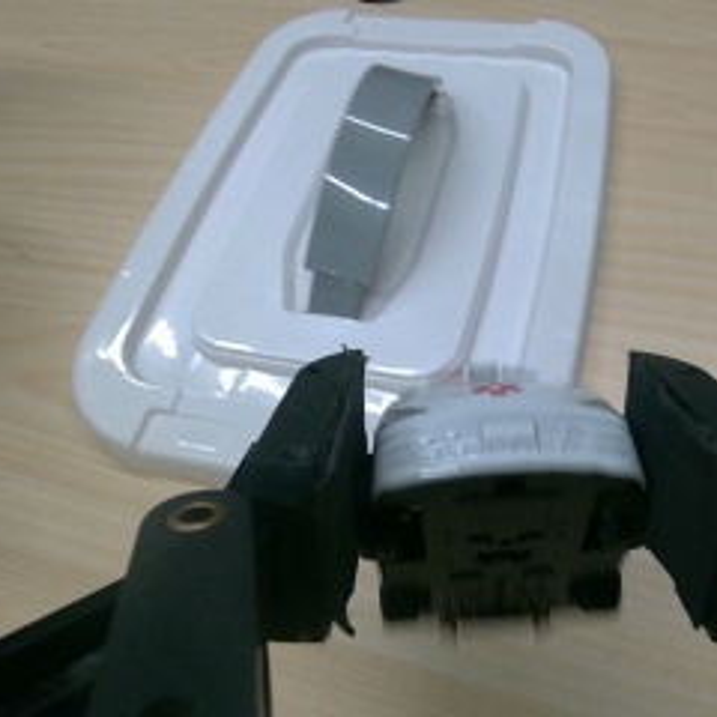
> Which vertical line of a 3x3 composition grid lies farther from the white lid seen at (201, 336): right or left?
right
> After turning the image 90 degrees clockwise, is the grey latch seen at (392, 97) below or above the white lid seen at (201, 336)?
below
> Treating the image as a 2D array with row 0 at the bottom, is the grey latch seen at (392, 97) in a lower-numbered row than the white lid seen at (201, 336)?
no
